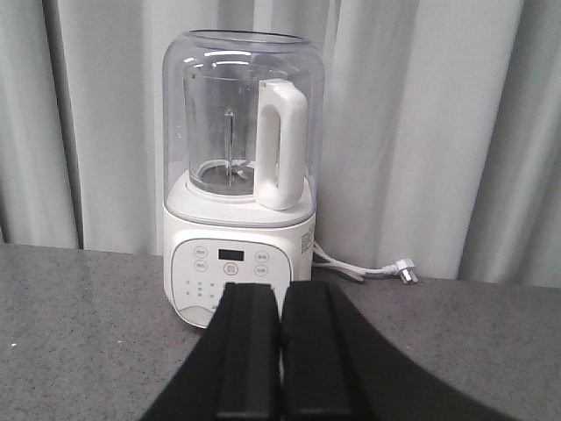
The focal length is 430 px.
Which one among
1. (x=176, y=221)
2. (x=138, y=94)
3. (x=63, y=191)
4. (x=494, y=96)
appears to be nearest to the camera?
(x=176, y=221)

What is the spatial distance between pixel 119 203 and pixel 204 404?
2.263ft

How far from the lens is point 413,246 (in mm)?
717

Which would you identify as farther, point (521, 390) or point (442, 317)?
point (442, 317)

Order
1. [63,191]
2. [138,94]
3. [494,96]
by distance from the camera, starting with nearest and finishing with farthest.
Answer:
[494,96]
[138,94]
[63,191]

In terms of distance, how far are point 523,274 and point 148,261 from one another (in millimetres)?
632

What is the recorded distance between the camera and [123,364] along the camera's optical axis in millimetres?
522

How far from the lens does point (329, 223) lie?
707 mm

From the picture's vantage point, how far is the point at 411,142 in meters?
0.665

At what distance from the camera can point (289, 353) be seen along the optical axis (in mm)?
82

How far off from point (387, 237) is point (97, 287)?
45.8 cm

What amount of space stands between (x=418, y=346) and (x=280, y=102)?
1.199ft

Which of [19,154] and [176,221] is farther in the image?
[19,154]

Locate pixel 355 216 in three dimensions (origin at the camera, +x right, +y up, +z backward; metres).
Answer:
(0.118, -0.033, -0.699)

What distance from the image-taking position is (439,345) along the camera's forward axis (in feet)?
1.908

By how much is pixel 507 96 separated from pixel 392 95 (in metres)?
0.168

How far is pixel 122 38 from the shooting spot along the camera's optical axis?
0.625m

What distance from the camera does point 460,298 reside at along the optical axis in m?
0.677

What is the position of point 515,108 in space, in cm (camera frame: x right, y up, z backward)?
(34.2, 12.8, -64.5)

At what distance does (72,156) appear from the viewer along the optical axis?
0.699 m

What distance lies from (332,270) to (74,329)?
0.387 metres

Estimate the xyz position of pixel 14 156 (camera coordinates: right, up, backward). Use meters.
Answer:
(-0.430, 0.063, -0.705)

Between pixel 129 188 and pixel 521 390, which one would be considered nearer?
pixel 521 390
